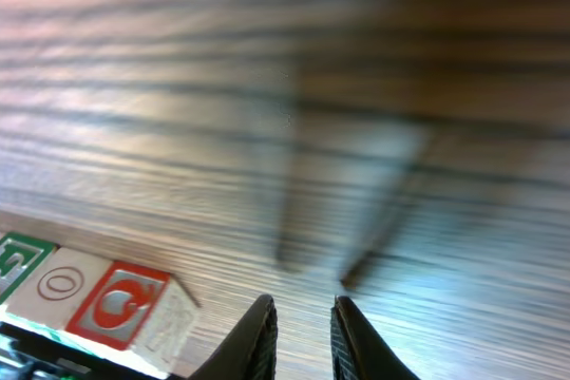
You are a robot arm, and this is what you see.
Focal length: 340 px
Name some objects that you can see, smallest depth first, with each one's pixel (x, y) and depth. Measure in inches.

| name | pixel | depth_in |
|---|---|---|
| wooden letter block | [135, 317] | 4.7 |
| wooden letter block | [51, 296] | 5.1 |

